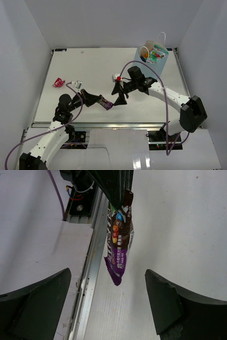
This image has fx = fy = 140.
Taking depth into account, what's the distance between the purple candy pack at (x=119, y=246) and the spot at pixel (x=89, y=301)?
20.7 cm
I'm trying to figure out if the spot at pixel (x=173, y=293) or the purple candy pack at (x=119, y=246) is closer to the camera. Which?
The spot at pixel (x=173, y=293)
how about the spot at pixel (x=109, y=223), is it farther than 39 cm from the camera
No
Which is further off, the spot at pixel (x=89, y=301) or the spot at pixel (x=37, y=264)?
The spot at pixel (x=37, y=264)
